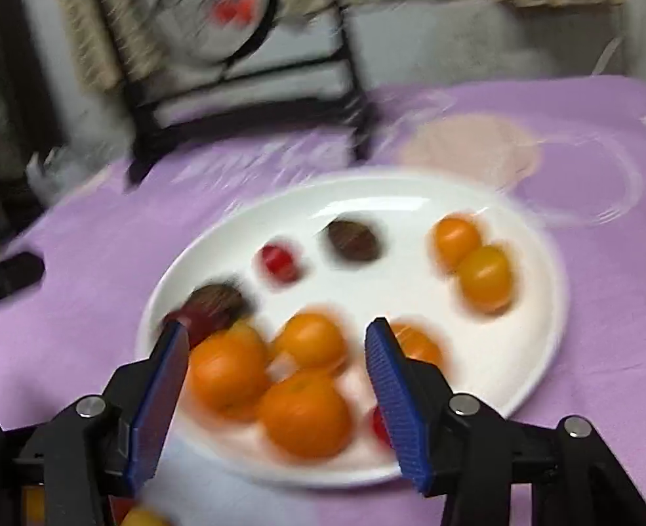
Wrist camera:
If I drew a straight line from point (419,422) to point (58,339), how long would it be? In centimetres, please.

32.8

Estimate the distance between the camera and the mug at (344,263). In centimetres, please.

no mug in this image

